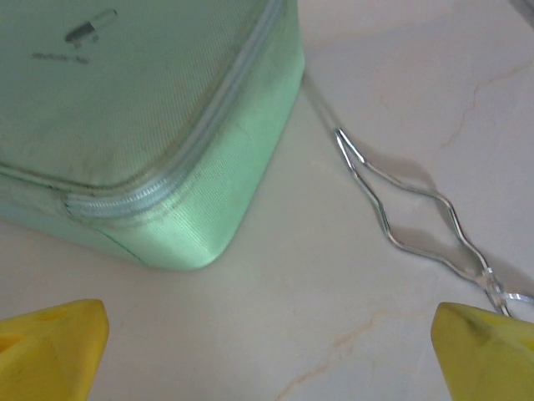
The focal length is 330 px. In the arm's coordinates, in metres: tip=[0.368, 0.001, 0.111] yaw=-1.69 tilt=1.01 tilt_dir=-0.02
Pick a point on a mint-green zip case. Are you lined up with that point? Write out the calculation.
Mint-green zip case: at (142, 109)
Where the gripper would land if it went straight down: (298, 354)
Offset right in the image ≈ -0.066 m
Offset up in the image ≈ 0.102 m
Image right, in the arm's axes = (cos(yaw), sin(yaw)) = (cos(-1.69), sin(-1.69)) = (-0.119, -0.993)
Image up, in the arm's axes = (-sin(yaw), cos(yaw)) = (0.993, -0.119)
Move = offset right · image right + offset up · image up = -0.066 · (-0.119, -0.993) + 0.102 · (0.993, -0.119) = (0.109, 0.053) m
Target = tip + move = (0.368, 0.001) + (0.109, 0.053) = (0.477, 0.054) m
Length of the move = √(0.109² + 0.053²) = 0.121 m
Lined up (within 0.02 m)? 0.121 ≥ 0.02, so no
